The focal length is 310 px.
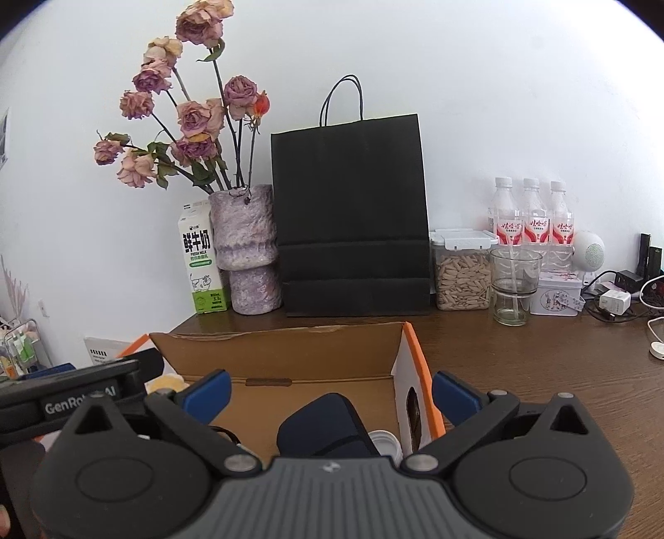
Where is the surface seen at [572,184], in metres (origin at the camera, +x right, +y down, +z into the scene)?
(0.488, -0.234, 0.453)

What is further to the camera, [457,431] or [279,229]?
[279,229]

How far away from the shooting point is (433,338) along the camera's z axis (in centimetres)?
42.2

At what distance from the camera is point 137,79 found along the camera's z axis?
0.306 metres

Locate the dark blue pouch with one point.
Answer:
(324,427)

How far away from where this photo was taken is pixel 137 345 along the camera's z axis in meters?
0.331

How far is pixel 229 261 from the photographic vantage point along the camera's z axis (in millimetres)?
534

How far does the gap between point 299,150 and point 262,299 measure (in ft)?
0.928

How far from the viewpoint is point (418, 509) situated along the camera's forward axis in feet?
0.139

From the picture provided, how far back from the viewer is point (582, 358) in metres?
0.303

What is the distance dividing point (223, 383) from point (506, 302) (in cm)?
44.4

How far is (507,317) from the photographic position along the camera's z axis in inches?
16.87

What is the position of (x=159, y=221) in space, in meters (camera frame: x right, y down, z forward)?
(-0.443, -0.200, 0.686)

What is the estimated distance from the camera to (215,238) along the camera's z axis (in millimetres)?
547

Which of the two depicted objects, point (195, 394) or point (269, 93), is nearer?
point (195, 394)

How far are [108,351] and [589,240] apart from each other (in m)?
1.460

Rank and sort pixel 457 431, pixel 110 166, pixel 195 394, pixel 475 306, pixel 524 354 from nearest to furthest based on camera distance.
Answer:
pixel 457 431, pixel 195 394, pixel 524 354, pixel 475 306, pixel 110 166

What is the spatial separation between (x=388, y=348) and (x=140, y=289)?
774 mm
